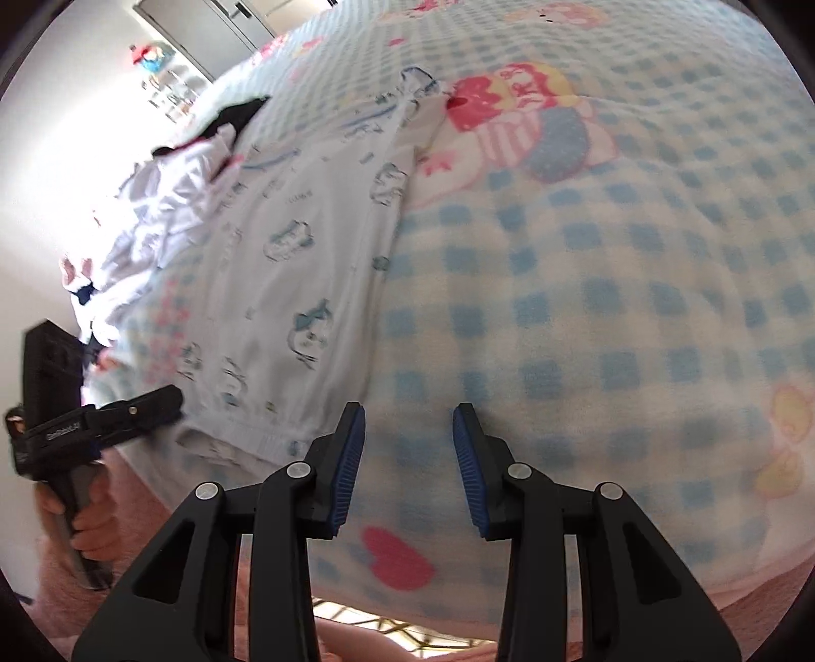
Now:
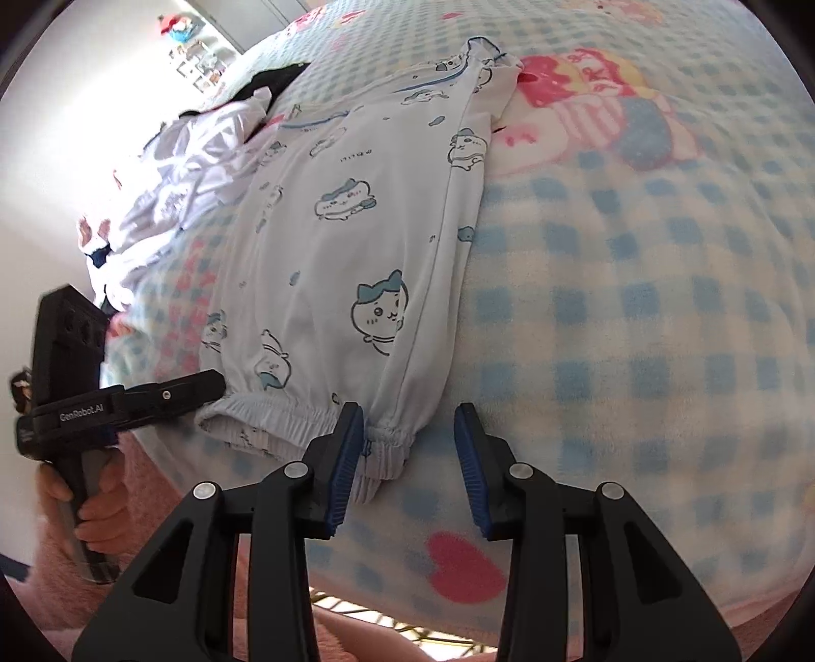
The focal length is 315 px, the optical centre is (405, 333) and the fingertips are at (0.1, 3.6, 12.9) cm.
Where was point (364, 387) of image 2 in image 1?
[293, 400]
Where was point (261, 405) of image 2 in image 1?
[224, 420]
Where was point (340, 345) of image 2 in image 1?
[279, 366]
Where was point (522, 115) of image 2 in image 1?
[448, 141]
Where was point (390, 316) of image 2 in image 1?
[319, 339]
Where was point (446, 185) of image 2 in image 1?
[367, 220]
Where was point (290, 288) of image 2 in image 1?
[246, 320]
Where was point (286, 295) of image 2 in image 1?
[243, 327]
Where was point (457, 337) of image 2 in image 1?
[372, 352]
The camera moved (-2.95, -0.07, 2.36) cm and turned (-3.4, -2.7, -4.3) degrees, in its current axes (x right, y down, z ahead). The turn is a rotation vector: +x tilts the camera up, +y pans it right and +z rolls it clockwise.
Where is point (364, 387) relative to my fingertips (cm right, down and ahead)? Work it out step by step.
Same point in image 1: (293, 400)
Lens distortion: too large to triangulate
Depth ≈ 13.1 cm
Right of the camera = (x - centre x) · depth / focal length = (364 - 405) · 13.1 / 315 = -1.7 cm
Down from the camera = (y - centre y) · depth / focal length = (387 - 333) · 13.1 / 315 = 2.2 cm
Offset = (right, down, depth) - fingertips = (-1.7, 2.2, 13.1) - (0.1, 3.6, 12.9) = (-1.8, -1.4, 0.2) cm
Is that point where the fingertips would close? maybe
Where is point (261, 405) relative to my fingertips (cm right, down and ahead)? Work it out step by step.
Same point in image 1: (224, 420)
Lens distortion: too large to triangulate
Depth ≈ 14.8 cm
Right of the camera ≈ -7.5 cm
Down from the camera ≈ 3.7 cm
Offset = (right, down, depth) - fingertips = (-7.5, 3.7, 14.8) - (0.1, 3.6, 12.9) = (-7.6, 0.1, 1.9) cm
Is that point where the fingertips would close? no
